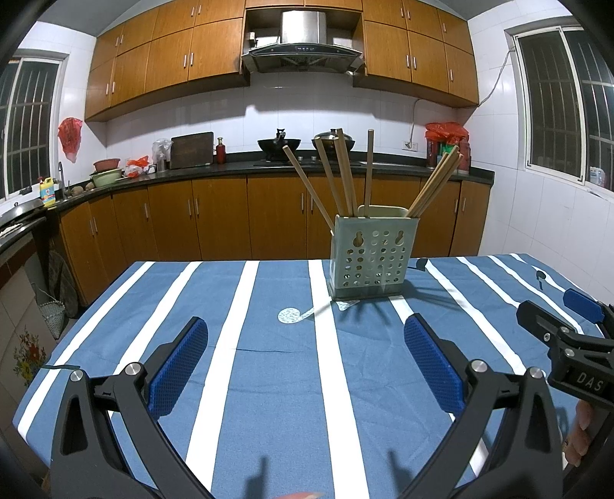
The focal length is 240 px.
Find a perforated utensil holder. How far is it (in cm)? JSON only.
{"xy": [369, 250], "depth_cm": 35.0}
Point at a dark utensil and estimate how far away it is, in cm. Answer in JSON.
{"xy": [271, 146], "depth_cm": 151.8}
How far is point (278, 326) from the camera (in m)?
0.32
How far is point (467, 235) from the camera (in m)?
1.66
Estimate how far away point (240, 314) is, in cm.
34.3
